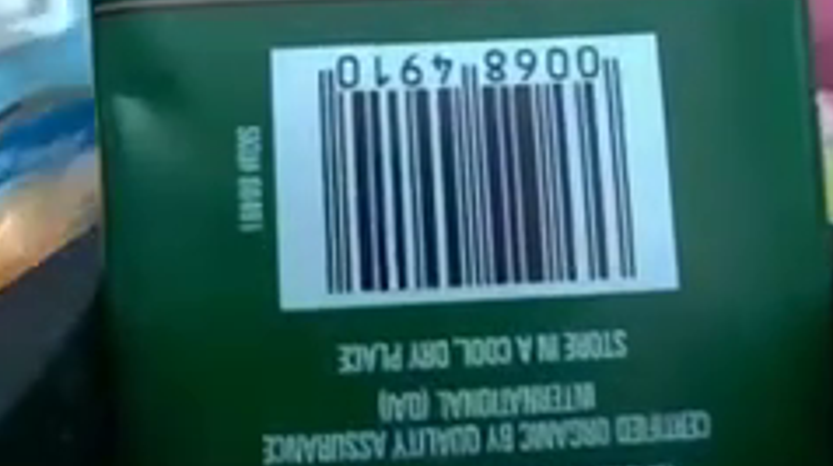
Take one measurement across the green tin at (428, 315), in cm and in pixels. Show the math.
Real span ≈ 5.1 cm
Edge pixels: (115, 328), (828, 299)
Span in pixels = √((828 - 115)² + (328 - 299)²) = 714 px
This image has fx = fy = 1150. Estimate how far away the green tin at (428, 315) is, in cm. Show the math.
Depth = focal length · real span / span in pixels = 1150 · 5.1 / 714 = 8.2 cm
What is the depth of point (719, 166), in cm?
8.3
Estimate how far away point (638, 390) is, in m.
0.081
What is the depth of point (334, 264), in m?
0.081
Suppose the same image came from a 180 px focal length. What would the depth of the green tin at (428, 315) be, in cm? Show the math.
Depth = focal length · real span / span in pixels = 180 · 5.1 / 714 = 1.3 cm
